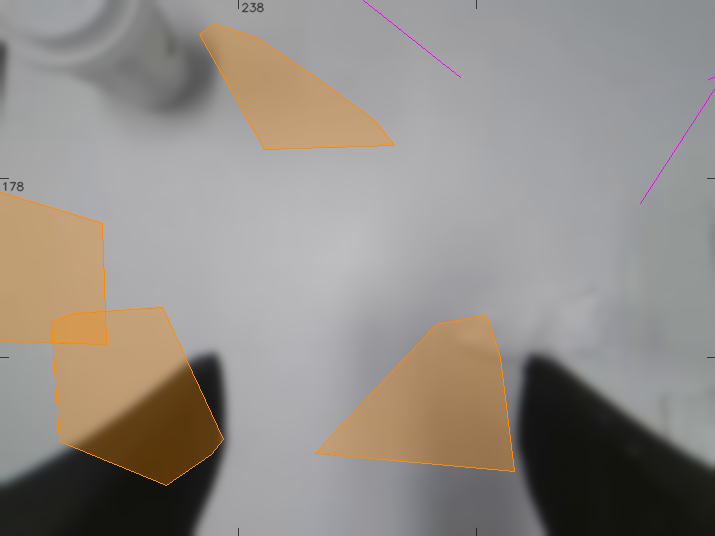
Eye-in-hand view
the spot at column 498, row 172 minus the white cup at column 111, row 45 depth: 9 cm
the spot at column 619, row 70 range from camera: 38 cm
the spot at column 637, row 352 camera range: 37 cm
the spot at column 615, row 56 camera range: 39 cm
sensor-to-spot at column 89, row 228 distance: 40 cm
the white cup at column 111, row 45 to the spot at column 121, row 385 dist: 23 cm
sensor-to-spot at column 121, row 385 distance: 39 cm
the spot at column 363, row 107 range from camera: 39 cm
